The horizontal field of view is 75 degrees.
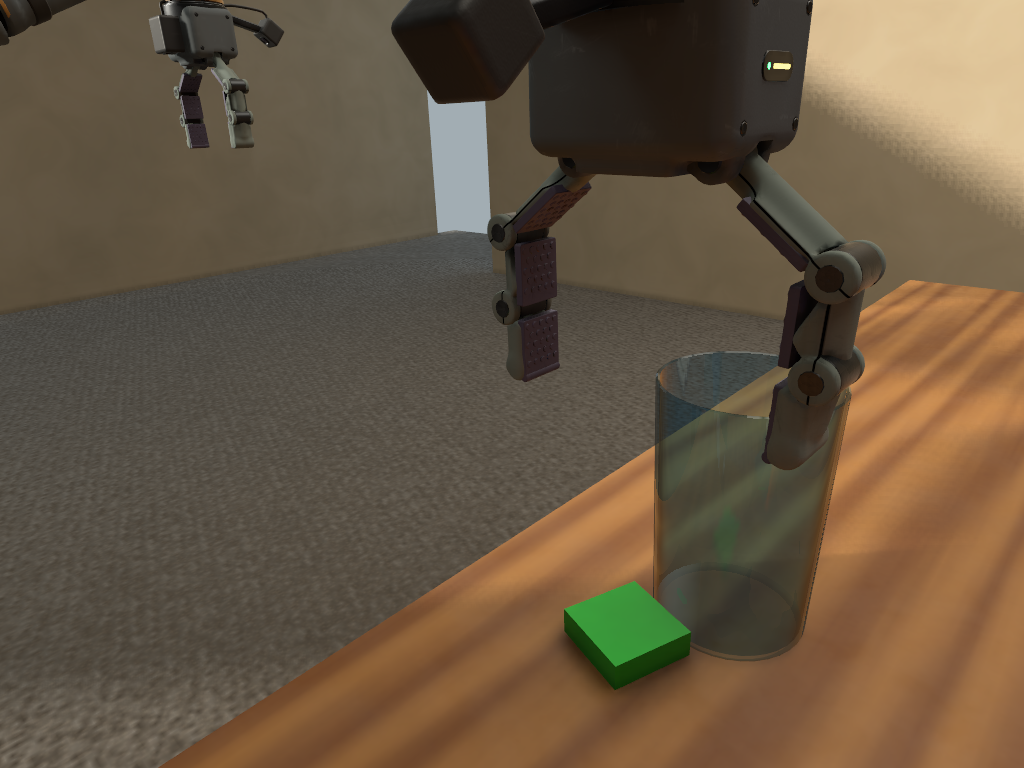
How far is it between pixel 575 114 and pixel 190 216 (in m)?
5.272

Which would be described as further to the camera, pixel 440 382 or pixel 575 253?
pixel 575 253

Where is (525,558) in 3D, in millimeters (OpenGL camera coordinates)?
(8, -105, -400)

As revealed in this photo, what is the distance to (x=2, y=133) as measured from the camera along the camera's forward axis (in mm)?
3932

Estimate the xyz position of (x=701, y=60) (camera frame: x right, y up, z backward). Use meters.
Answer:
(0.051, 0.087, -0.180)

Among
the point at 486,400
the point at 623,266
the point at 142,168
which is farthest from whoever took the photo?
the point at 142,168

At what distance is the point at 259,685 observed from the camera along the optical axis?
4.219ft

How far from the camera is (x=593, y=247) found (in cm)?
410.6

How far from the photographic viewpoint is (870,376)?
0.652m

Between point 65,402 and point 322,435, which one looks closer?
point 322,435

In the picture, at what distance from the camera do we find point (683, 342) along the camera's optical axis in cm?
314.3

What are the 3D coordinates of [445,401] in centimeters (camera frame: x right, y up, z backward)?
(-25.7, -6.8, -257.6)

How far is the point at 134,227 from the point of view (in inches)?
179.32

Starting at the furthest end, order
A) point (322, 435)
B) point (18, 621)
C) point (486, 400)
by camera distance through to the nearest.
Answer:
point (486, 400), point (322, 435), point (18, 621)

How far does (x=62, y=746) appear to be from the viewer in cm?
117.3

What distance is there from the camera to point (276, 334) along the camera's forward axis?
351.1 cm

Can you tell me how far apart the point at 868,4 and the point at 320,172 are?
4.072 metres

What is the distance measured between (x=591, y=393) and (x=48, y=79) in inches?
154.08

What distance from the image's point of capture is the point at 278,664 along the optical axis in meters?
1.335

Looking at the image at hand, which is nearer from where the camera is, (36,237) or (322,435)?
(322,435)

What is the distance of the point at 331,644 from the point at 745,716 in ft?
4.119

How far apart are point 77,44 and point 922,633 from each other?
17.162 ft

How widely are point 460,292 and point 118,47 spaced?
269.1 centimetres
